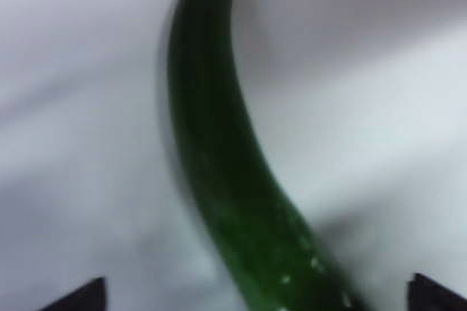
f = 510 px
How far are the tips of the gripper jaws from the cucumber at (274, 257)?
approx. 0.012 meters
